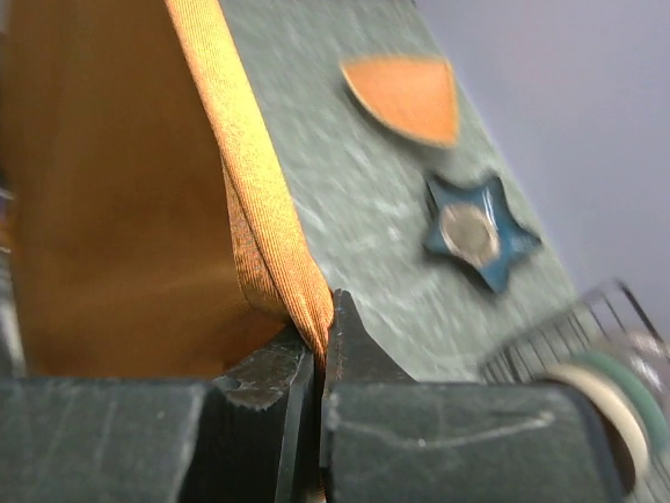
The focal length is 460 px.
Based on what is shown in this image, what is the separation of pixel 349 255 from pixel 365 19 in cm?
50.3

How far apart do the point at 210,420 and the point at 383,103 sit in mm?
779

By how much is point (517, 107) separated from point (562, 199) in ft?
0.588

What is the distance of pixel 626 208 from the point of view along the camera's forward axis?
643 mm

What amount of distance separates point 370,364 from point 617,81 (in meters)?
0.699

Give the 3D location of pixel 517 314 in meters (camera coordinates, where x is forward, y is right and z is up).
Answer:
(0.694, 0.281, -0.097)

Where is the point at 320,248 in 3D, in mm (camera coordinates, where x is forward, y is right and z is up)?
(633, -20, 4)

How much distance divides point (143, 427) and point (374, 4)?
1.000 meters

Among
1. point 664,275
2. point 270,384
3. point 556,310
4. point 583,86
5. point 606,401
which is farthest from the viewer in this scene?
point 556,310

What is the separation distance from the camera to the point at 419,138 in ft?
2.359

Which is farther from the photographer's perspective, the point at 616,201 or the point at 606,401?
the point at 616,201

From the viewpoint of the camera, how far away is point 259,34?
759mm

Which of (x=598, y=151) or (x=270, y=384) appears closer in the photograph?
(x=270, y=384)

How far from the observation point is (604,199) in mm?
670

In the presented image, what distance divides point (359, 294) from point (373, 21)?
1.840ft

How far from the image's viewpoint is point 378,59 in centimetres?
79.5

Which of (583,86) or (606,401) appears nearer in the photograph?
(606,401)

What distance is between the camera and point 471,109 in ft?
2.796

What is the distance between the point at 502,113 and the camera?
0.807 m

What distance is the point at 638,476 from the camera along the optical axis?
47.8 cm

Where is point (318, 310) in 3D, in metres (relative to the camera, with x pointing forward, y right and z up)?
(0.106, -0.004, -0.014)

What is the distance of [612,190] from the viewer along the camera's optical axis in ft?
2.150

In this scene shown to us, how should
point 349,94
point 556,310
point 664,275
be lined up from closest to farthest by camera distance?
point 664,275, point 556,310, point 349,94
